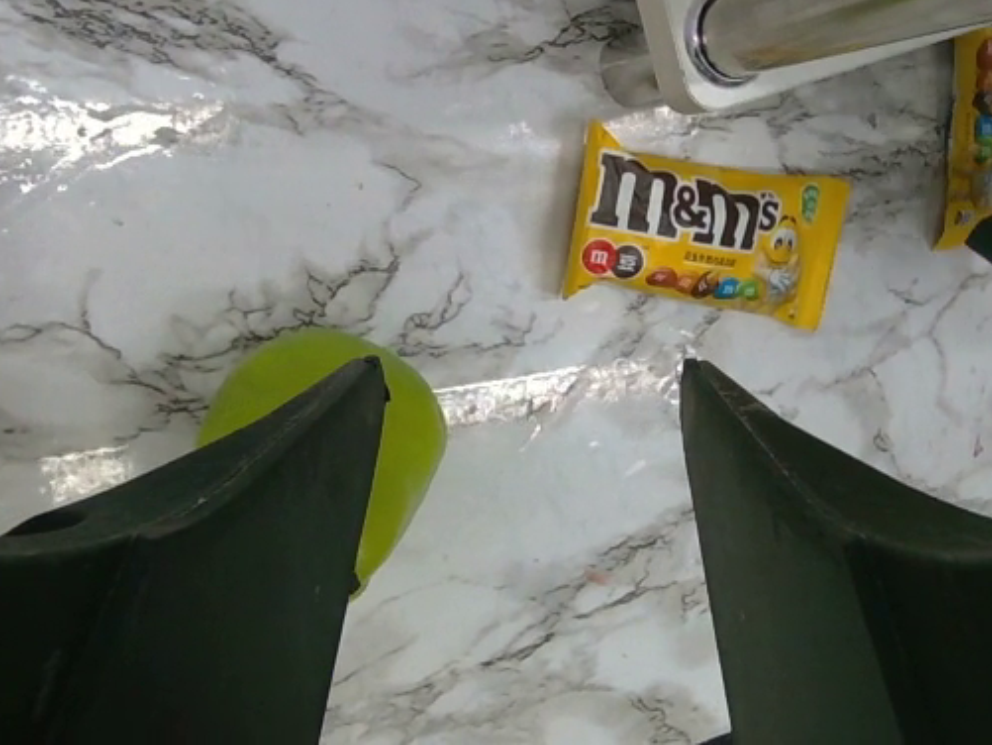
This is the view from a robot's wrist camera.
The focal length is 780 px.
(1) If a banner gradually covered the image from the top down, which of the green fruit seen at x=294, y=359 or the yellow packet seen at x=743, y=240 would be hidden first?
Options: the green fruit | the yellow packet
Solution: the yellow packet
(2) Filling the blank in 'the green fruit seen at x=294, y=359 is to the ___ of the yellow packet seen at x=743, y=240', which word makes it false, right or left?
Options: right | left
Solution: right
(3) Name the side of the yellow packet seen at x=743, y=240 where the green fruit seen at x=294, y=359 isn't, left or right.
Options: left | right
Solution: right
